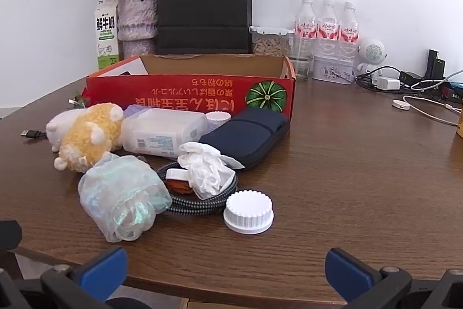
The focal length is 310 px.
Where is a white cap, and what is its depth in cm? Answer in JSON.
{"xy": [248, 211], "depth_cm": 24.2}
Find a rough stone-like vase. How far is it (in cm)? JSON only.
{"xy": [136, 8], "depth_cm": 74.7}
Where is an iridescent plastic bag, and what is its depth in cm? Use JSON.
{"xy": [123, 195], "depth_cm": 20.8}
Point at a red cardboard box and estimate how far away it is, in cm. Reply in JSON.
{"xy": [202, 82], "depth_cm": 42.6}
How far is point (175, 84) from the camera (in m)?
0.43
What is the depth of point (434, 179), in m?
0.32
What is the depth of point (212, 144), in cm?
32.7
